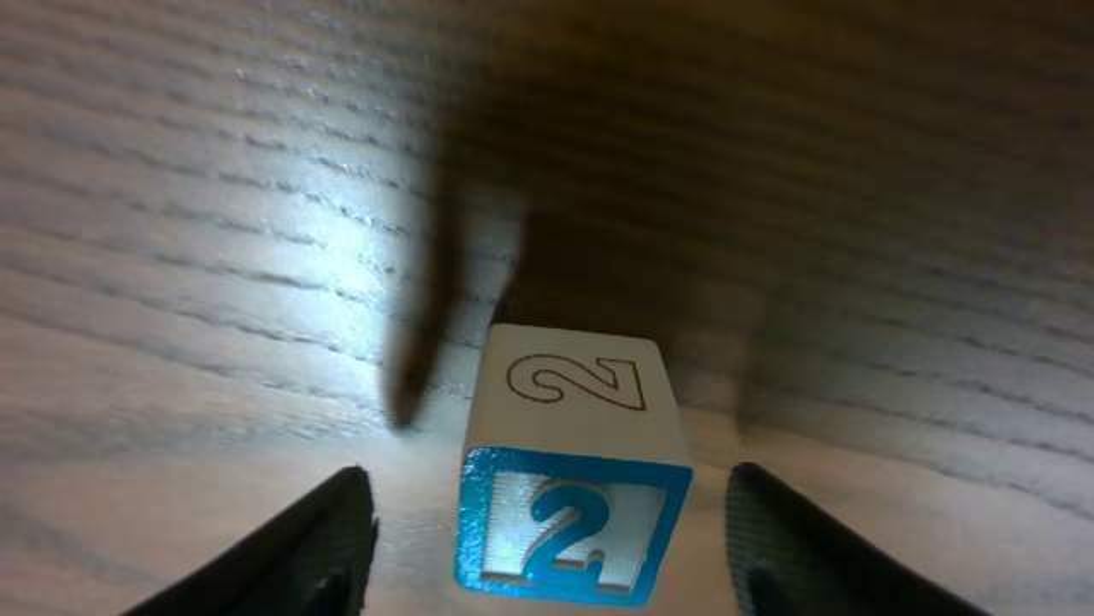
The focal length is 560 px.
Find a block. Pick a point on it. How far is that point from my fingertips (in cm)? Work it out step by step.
Where the fingertips would meet: at (540, 509), depth ≈ 9.5 cm
Block: at (575, 478), depth ≈ 7.0 cm
Forward = object depth − fingertip depth = 7.0 − 9.5 = -2.5 cm
Right of the fingertips ≈ 0.4 cm
Down from the fingertips ≈ -1.3 cm
Straight-line distance = √(forward² + right² + down²) = √((-2.5)² + 0.4² + (-1.3)²) = 2.8 cm
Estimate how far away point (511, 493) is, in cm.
7.2
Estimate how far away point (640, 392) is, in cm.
8.1
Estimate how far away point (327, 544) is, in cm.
7.6
